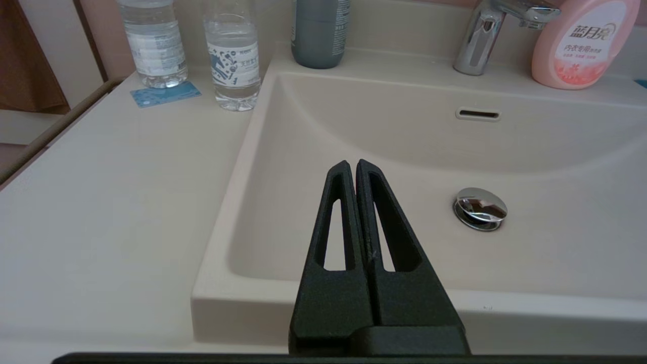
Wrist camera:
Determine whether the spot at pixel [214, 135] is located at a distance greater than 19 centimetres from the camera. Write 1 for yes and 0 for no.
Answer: 1
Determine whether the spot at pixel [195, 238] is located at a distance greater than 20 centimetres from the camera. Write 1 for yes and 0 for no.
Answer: 1
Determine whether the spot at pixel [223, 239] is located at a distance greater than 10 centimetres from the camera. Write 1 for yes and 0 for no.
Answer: 1
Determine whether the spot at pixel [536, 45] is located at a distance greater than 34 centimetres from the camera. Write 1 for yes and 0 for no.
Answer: 1
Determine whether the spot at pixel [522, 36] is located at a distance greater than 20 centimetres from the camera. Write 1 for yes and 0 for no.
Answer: 1
